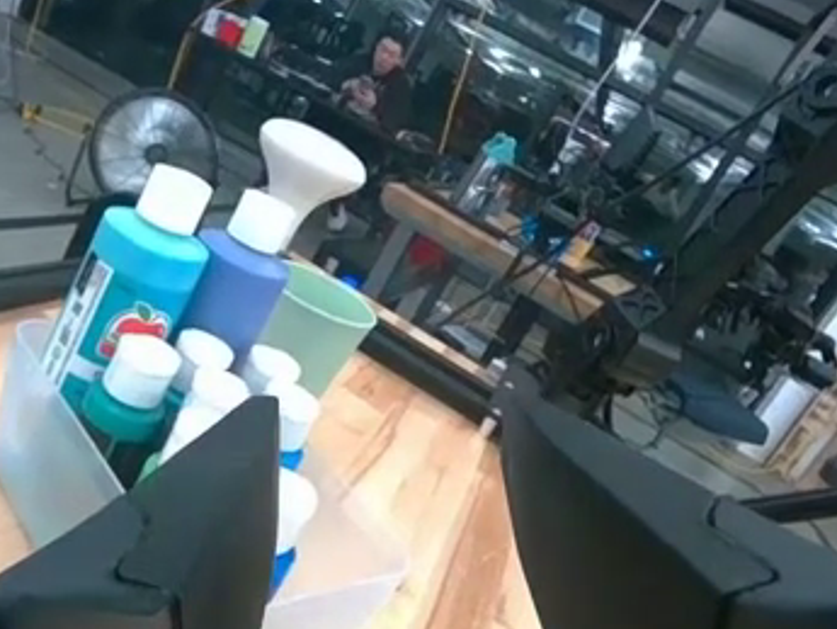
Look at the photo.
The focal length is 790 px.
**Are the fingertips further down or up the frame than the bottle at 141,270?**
Down

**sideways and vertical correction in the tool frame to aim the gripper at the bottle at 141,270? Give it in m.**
Left by 0.091m, then down by 0.049m

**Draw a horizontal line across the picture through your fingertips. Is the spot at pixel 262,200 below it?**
No

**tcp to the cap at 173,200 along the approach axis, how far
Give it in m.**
0.232m

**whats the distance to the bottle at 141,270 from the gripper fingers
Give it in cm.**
24.0cm

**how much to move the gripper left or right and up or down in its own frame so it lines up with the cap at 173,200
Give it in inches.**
Left by 3.1in, then down by 0.9in

